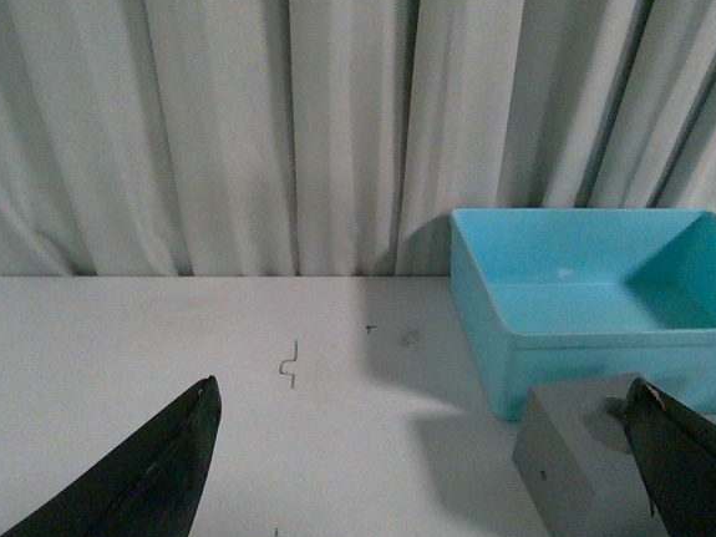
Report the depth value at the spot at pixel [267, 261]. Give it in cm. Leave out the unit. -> 62.0
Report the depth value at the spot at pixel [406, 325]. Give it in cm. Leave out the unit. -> 54.5
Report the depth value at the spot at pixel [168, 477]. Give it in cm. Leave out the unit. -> 7.9
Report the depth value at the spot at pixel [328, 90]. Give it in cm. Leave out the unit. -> 49.5
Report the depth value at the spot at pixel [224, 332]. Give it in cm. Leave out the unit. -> 53.5
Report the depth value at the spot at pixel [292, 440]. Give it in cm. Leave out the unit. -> 41.1
